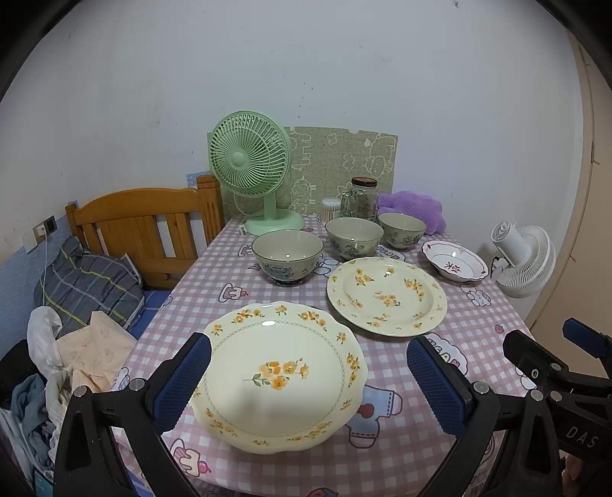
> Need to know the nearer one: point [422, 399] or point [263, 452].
point [263, 452]
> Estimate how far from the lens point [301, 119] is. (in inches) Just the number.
23.3
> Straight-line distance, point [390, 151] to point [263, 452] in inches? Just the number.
29.8
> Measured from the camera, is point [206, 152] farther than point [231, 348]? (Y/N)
Y
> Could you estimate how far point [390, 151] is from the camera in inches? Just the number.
24.6
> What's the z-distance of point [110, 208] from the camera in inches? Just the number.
28.0
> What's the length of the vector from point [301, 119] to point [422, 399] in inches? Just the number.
28.1
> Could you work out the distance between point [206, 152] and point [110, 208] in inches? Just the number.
20.8
